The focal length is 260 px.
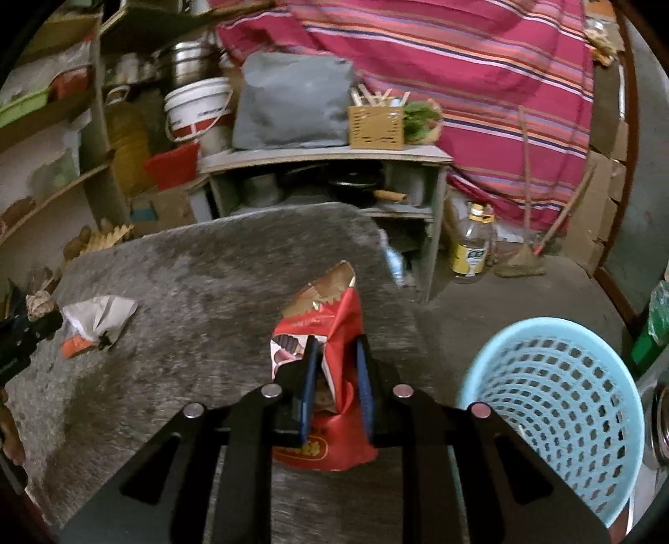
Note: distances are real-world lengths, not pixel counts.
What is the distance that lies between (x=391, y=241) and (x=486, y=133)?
671mm

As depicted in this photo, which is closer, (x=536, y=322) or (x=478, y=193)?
(x=536, y=322)

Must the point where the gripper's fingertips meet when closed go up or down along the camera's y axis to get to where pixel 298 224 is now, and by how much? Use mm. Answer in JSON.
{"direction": "up", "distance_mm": 117}

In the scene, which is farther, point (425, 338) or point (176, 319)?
point (425, 338)

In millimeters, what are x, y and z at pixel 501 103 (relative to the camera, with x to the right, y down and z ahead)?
(728, -754, 764)

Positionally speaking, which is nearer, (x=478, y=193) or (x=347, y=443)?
(x=347, y=443)

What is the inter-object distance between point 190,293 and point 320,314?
0.250 m

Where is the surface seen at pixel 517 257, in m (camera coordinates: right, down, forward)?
(0.885, -0.085, 1.025)

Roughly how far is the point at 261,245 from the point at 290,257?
0.064m

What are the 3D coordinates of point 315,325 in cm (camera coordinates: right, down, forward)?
(-1.0, 2.4, 12.1)

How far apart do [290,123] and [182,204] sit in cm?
41.7

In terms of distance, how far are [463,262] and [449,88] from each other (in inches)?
28.81

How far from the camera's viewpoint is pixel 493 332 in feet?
2.627

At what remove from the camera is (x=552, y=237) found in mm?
1051

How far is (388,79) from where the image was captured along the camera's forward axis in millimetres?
786

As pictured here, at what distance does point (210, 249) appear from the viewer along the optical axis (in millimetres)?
379

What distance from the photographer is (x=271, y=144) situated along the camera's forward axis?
79.9 centimetres

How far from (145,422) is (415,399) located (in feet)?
0.756

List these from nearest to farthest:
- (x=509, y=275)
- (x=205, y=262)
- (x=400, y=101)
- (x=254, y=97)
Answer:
(x=205, y=262) → (x=400, y=101) → (x=254, y=97) → (x=509, y=275)

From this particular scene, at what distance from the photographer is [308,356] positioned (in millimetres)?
99

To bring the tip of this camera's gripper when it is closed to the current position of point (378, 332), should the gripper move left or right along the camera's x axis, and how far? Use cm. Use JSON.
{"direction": "right", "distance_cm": 3.7}

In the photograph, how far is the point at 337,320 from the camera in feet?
0.373

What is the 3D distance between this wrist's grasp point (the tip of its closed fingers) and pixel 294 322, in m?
0.026

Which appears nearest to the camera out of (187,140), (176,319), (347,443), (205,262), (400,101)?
(347,443)

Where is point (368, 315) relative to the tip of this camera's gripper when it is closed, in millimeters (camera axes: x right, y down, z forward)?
(30, 2, 115)

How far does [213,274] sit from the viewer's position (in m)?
0.323

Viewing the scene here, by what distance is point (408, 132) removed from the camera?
2.386 ft
